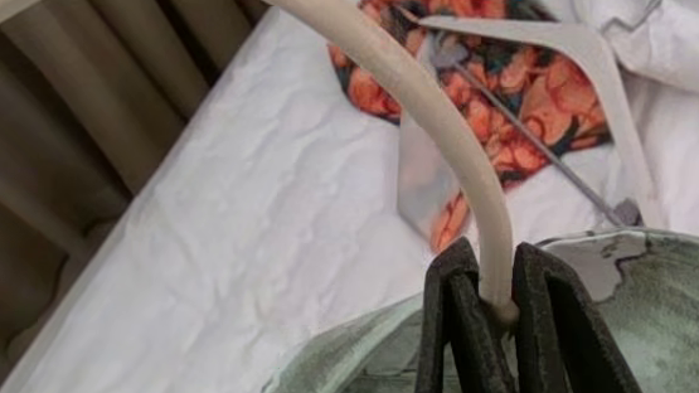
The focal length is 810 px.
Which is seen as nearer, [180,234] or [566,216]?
[566,216]

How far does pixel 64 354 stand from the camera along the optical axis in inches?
39.01

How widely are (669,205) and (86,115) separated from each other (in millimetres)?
1291

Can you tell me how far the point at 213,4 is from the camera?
1851mm

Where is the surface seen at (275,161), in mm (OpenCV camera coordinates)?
(-91, -41, 1063)

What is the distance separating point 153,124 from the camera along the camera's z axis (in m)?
1.855

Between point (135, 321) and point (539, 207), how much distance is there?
1.616ft

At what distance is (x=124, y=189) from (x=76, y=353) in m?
1.068

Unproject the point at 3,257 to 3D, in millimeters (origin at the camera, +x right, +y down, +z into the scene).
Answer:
(-771, 144, 1912)

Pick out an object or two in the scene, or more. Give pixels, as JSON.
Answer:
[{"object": "thicker white hanger", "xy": [573, 53]}, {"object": "cream hanger", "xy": [340, 1]}]

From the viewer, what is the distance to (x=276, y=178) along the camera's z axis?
1045mm

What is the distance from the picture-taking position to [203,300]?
0.970m

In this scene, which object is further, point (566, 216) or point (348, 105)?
point (348, 105)

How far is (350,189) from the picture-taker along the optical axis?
995 mm

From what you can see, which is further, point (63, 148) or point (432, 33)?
point (63, 148)

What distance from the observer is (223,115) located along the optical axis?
1.144 meters

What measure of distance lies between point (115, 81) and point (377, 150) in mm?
919

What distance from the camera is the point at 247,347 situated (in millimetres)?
912
